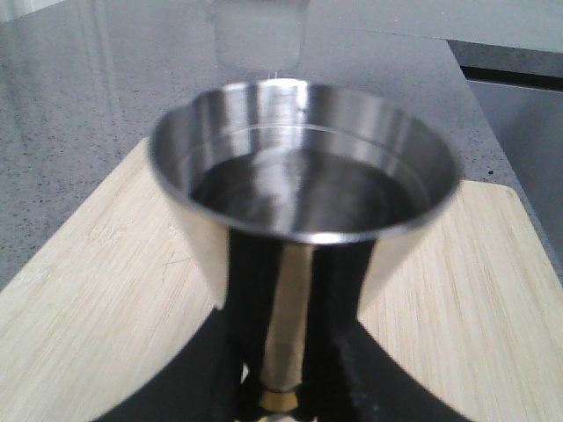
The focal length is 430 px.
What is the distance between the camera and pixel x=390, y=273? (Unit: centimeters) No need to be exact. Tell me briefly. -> Pixel x=390, y=273 sits 7 centimetres from the camera.
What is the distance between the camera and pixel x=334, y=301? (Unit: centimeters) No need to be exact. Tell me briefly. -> Pixel x=334, y=301 sits 6 centimetres from the camera.
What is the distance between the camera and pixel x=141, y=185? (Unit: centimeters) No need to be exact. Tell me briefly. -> Pixel x=141, y=185 sits 29 centimetres from the camera.
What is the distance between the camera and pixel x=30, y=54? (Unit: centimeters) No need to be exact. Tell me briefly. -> Pixel x=30, y=54 sits 52 centimetres from the camera.
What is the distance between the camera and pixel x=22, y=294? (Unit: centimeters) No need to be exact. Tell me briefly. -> Pixel x=22, y=294 sits 21 centimetres from the camera.
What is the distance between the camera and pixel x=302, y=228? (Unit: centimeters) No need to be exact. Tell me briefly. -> Pixel x=302, y=228 sits 11 centimetres from the camera.
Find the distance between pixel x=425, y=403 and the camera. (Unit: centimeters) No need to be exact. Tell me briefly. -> The depth at pixel x=425, y=403 is 6 centimetres.
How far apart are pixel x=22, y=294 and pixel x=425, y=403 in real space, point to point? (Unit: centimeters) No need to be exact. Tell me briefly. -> Going straight from pixel x=22, y=294 to pixel x=425, y=403 covers 21 centimetres.
